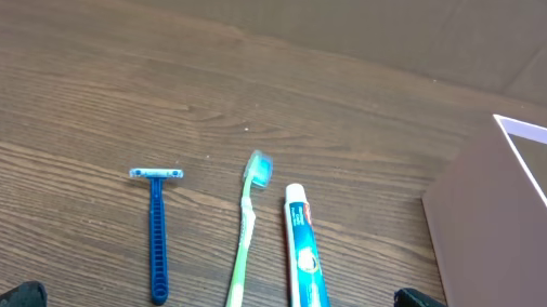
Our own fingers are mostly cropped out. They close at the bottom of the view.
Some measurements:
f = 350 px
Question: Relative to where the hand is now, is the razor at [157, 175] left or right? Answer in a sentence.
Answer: Relative to the end effector, the razor at [157, 175] falls on the left.

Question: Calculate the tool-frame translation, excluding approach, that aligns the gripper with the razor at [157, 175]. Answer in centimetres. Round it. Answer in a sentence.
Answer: The in-plane displacement from the gripper axis to the razor at [157, 175] amounts to 5 centimeters to the left and 6 centimeters down.

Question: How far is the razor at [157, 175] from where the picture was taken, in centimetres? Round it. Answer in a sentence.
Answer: Seen from the camera, the razor at [157, 175] lies at a depth of 29 centimeters.

